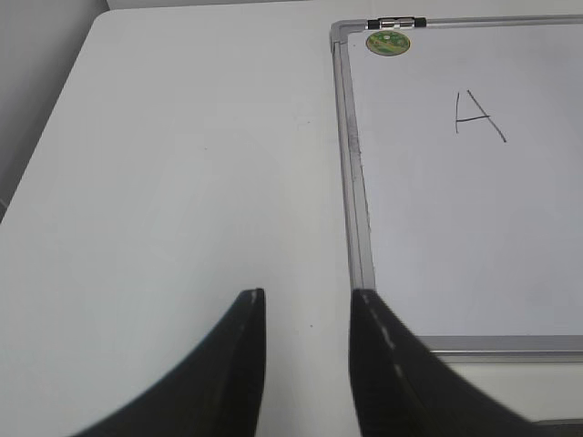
the point at (556, 178) distance from lens (cm) = 43.0
the point at (138, 42) depth value (cm) = 60.7
relative depth the point at (423, 82) wrt the point at (465, 369) (cm) = 18.9
